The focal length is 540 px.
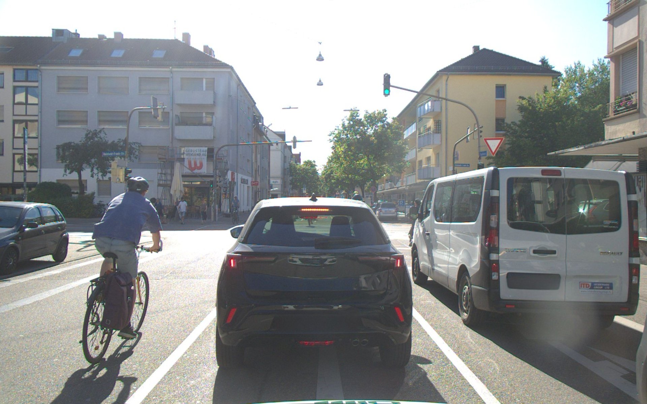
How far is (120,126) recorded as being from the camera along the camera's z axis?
4684cm

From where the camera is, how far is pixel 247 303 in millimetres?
4465

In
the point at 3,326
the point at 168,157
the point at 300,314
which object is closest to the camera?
the point at 300,314

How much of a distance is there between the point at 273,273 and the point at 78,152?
38512 millimetres

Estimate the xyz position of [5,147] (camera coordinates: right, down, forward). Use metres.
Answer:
(-27.58, -4.15, 46.49)

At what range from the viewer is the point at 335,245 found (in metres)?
4.59

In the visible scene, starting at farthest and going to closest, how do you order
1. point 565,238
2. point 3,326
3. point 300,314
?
point 3,326 > point 565,238 > point 300,314

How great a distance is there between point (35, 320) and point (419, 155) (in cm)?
5339

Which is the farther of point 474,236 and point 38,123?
point 38,123

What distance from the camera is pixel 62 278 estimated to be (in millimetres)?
10917

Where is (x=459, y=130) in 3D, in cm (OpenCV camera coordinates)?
(1134, -568, 4718)

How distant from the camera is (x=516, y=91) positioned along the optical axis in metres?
47.3

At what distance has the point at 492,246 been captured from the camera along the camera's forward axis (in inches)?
246

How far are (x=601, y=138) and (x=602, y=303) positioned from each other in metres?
9.50

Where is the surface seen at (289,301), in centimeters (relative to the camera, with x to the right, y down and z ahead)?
(-32, 82, 450)

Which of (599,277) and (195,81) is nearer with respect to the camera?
(599,277)

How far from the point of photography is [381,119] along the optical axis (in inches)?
2250

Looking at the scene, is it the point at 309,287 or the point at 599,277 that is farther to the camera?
the point at 599,277

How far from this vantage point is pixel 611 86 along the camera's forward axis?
1554cm

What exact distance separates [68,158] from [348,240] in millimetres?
37845

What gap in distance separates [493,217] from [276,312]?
3.03m

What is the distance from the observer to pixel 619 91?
1540 cm

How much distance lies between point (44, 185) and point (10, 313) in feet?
120
